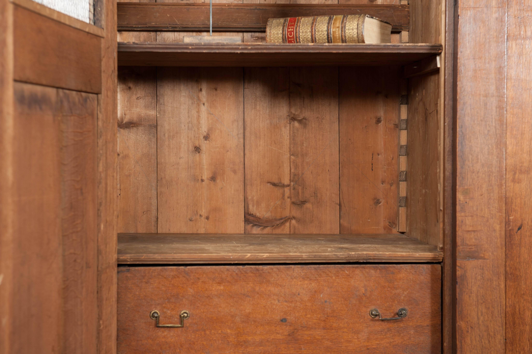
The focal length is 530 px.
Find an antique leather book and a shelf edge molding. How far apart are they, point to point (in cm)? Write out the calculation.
Antique leather book: pixel (329, 29), depth ≈ 160.7 cm
Shelf edge molding: pixel (272, 53), depth ≈ 157.3 cm
Difference across the image ≈ 18.8 cm
Depth difference = 160.7 - 157.3 = 3.4 cm
Total distance = sqrt(difference across the image^2 + depth difference^2) = sqrt(18.8^2 + 3.4^2) = 19.1 cm
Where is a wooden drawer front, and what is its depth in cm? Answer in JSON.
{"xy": [280, 310], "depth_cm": 152.6}
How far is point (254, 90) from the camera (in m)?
1.916
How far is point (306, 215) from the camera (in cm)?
193.6
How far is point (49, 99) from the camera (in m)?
1.238
